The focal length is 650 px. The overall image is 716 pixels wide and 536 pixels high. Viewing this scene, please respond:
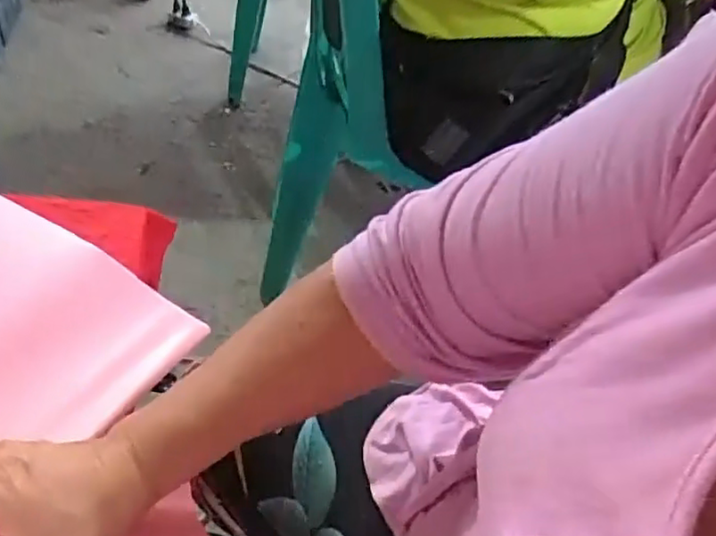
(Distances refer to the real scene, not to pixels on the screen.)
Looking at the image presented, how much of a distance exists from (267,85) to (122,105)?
343 mm

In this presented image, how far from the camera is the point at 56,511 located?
10.62 inches

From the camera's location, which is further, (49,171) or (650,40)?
(49,171)

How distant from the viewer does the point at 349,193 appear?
3.960 ft

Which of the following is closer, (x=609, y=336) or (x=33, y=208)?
(x=609, y=336)

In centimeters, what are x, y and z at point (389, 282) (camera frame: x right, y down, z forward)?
(1.4, 0.8, 34.2)

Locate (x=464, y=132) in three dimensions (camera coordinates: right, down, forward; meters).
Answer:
(0.106, -0.141, 0.725)

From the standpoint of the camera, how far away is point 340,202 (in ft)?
3.989

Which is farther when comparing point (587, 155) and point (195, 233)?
point (195, 233)

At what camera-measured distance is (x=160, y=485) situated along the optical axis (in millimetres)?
313

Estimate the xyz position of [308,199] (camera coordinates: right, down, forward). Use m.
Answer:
(-0.095, -0.119, 1.162)

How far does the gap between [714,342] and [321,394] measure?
193 millimetres

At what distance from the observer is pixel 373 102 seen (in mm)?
1020

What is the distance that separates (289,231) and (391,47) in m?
0.572

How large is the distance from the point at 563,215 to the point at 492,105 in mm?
447

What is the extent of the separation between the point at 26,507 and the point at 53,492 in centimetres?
1.3

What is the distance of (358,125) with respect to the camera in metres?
1.048

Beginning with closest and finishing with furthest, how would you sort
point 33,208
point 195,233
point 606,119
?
1. point 606,119
2. point 33,208
3. point 195,233

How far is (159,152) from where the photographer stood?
1.384 m

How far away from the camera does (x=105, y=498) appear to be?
285 mm

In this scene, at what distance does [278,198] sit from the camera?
113.0 cm

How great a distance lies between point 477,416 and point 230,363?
0.614 feet

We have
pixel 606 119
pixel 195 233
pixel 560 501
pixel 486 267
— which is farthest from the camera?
pixel 195 233
